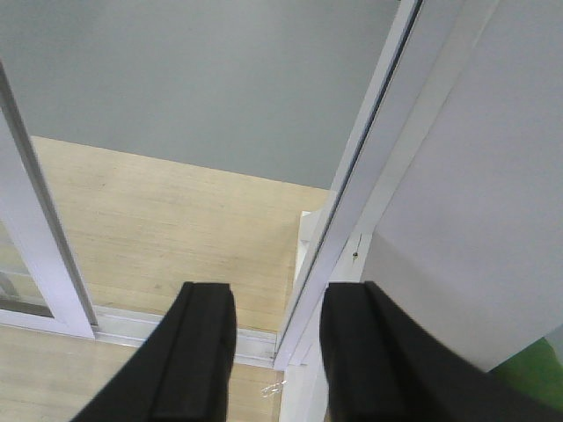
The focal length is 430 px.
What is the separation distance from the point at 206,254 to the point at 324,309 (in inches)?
43.81

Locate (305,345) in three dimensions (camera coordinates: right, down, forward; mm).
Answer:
(54, 316, 927)

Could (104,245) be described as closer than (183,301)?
No

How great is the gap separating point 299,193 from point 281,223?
0.142 meters

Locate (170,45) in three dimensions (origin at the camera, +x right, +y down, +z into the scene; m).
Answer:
(-0.483, -0.666, 1.930)

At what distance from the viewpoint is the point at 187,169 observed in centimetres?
140.7

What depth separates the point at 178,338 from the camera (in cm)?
9.1

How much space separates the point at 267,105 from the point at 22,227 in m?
1.201

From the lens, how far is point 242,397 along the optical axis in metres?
0.964

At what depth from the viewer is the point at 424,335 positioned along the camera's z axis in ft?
0.301

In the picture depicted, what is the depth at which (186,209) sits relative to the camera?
1294 mm

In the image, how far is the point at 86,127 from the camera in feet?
5.005

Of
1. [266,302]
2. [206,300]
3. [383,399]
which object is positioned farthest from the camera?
[266,302]

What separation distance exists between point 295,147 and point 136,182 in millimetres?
589

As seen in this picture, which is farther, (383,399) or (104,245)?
(104,245)

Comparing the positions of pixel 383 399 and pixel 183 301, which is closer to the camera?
pixel 383 399

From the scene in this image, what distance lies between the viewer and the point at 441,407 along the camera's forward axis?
0.066 meters

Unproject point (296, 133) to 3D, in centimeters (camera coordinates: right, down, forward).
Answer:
(6.4, -24.4, 167.6)

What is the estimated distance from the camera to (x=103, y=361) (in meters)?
0.976

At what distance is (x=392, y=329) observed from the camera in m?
0.091

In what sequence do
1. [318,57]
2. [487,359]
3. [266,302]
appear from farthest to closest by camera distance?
[318,57]
[266,302]
[487,359]

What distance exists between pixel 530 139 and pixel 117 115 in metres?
1.424

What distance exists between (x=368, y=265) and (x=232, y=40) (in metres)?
1.642
